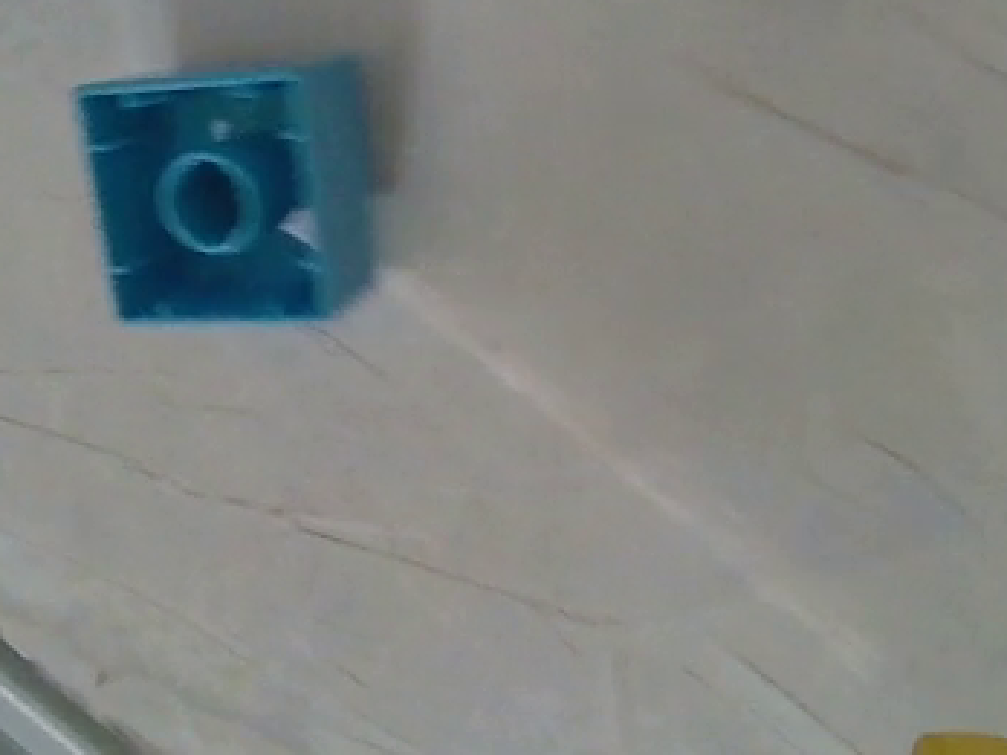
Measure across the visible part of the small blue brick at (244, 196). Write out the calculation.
Real size ~ 3.6 cm
Edges: (99, 212), (372, 183)
Size in pixels = sqrt((372 - 99)**2 + (212 - 183)**2) = 275 px
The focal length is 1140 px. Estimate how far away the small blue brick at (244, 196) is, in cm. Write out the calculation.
Distance from the camera = focal length * real size / size in pixels = 1140 * 3.6 / 275 = 14.9 cm
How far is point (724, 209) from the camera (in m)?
0.15
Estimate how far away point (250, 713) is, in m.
0.20
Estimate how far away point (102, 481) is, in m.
0.19
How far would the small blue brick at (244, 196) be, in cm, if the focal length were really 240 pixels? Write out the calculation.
Distance from the camera = focal length * real size / size in pixels = 240 * 3.6 / 275 = 3.1 cm
